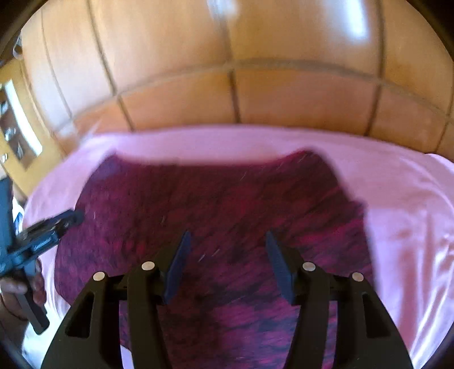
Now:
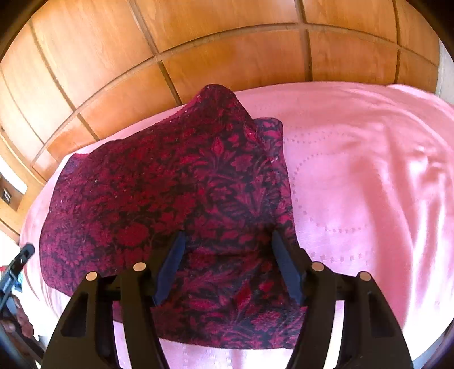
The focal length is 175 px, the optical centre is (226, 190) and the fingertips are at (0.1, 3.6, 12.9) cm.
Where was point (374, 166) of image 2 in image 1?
[416, 256]
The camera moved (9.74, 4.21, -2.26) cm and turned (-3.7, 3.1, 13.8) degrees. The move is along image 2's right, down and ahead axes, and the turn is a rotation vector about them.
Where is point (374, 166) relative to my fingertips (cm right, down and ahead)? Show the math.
Same point in image 1: (416, 256)
Lens distortion: too large to triangulate
Depth by eye: about 18.9 cm
Right of the camera: about 22.4 cm
Down from the camera: about -3.6 cm
From the fingertips = (right, down, depth) - fingertips = (22.4, -3.6, 18.9) - (0.1, 3.6, 12.9) = (22.3, -7.2, 6.0) cm
Is that point where the fingertips would close? no
